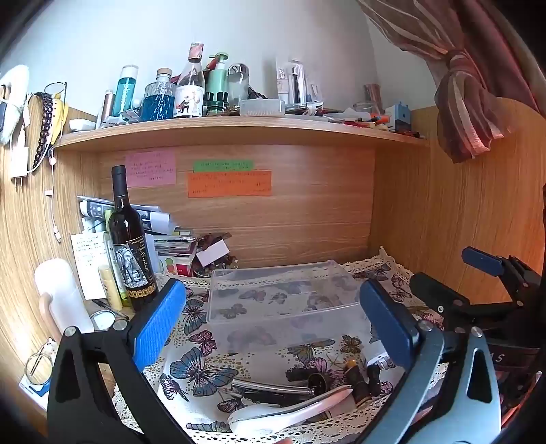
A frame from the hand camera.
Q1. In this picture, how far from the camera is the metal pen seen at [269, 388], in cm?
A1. 21.0 cm from the camera.

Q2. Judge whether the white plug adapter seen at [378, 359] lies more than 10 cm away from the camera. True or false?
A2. true

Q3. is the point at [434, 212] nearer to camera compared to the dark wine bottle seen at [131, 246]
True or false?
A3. false

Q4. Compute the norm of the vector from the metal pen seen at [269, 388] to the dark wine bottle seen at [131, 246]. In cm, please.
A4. Looks like 31.0 cm.

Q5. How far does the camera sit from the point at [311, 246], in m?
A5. Looks like 0.584 m.

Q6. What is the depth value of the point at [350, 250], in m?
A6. Close to 0.615 m.

